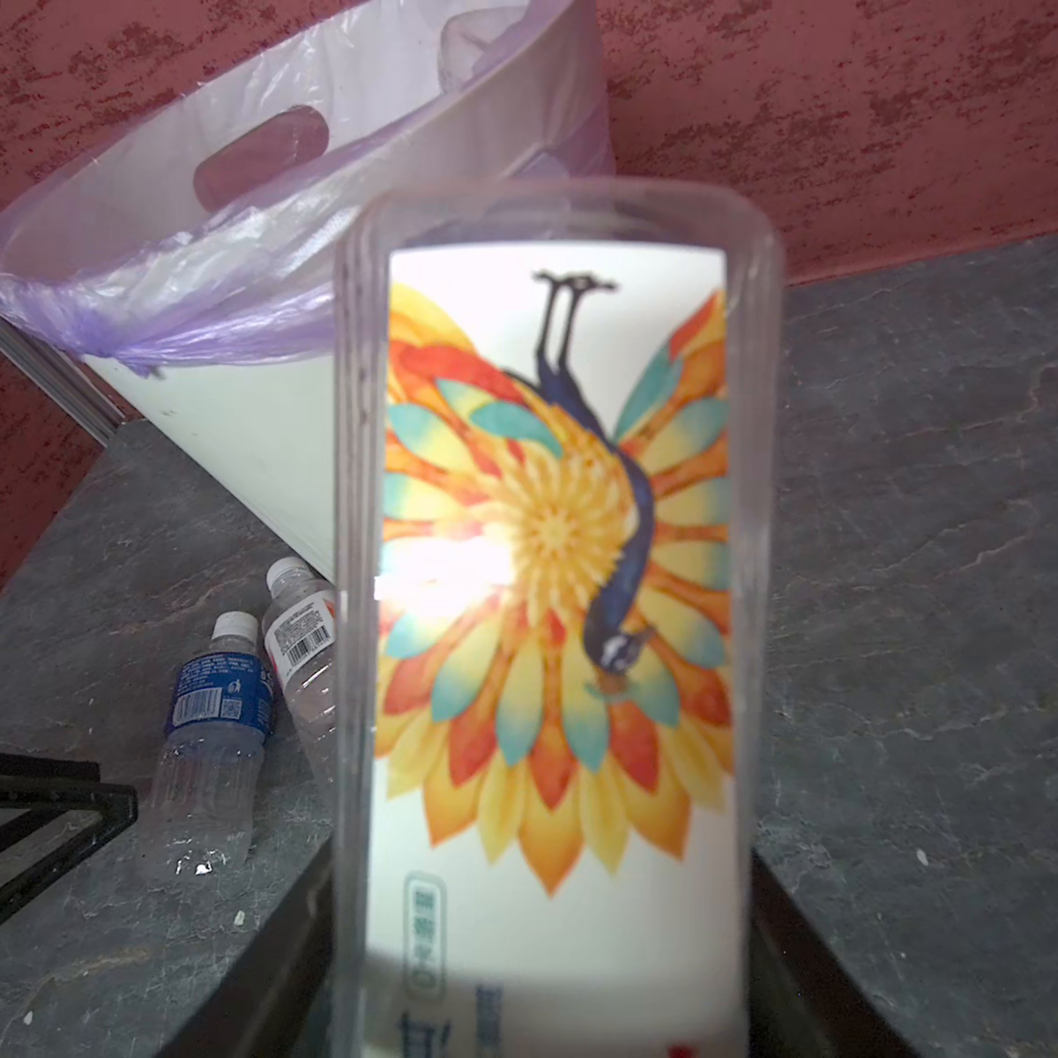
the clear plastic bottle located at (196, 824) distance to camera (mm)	342
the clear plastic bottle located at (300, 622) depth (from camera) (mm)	395
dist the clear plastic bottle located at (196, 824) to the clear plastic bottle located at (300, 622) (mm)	120
